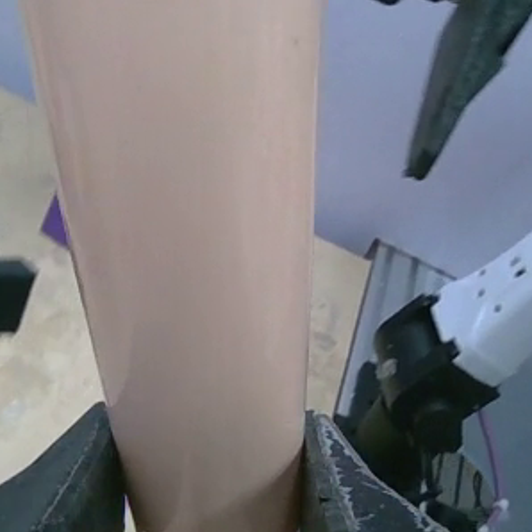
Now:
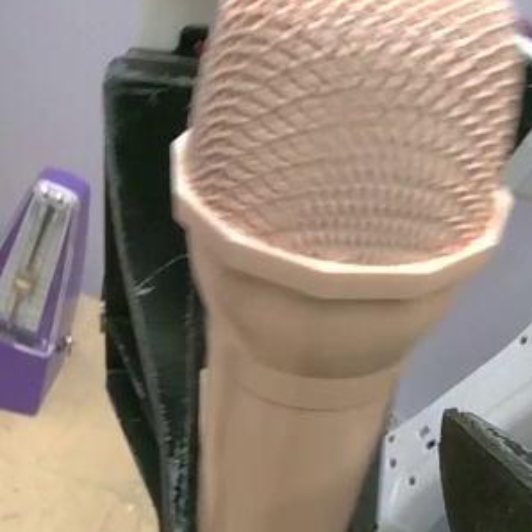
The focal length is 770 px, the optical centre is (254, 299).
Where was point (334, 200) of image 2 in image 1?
out of view
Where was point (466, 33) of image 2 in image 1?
out of view
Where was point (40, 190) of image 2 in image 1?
hidden
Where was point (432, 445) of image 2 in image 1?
[522, 273]
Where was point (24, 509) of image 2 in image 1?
hidden
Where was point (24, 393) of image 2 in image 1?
hidden
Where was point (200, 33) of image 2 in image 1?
out of view
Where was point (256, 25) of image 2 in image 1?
out of view
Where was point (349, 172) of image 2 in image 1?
out of view
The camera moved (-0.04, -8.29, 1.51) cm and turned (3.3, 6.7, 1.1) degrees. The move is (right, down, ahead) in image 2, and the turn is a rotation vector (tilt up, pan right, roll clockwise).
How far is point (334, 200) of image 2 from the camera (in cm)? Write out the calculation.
Match in image 1: out of view, so can't triangulate
Depth ≈ 9.6 cm
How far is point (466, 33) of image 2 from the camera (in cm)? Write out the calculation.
Match in image 1: out of view, so can't triangulate
Depth ≈ 9.2 cm
